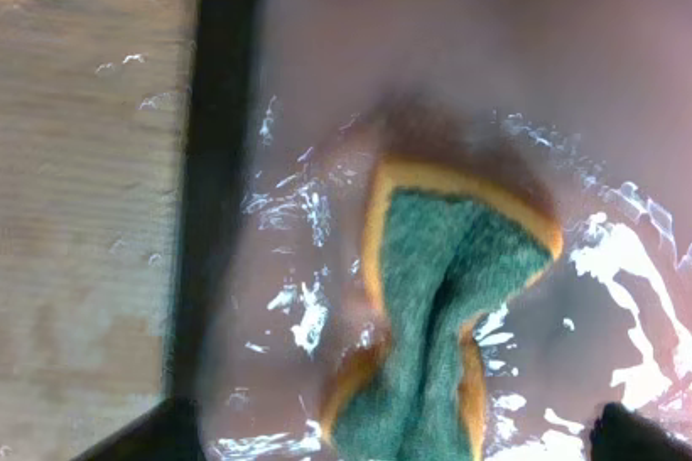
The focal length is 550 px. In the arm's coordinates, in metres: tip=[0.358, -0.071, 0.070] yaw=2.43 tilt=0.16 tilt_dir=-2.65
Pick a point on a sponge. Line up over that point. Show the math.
Sponge: at (461, 244)
Going straight down, the gripper lands at: (380, 294)
Error right in the image ≈ 0.020 m
Error up in the image ≈ 0.016 m
Image right, in the arm's axes = (cos(yaw), sin(yaw)) = (cos(2.43), sin(2.43)) = (-0.757, 0.653)
Image up, in the arm's axes = (-sin(yaw), cos(yaw)) = (-0.653, -0.757)
Move = error right * image right + error up * image up = 0.020 * (-0.757, 0.653) + 0.016 * (-0.653, -0.757) = (-0.026, 0.001) m
Target = tip + move = (0.358, -0.071) + (-0.026, 0.001) = (0.332, -0.070) m
Length of the move = sqrt((-0.026)^2 + 0.001^2) = 0.026 m
Lined up already (within 0.02 m)? 0.026 >= 0.02, so no
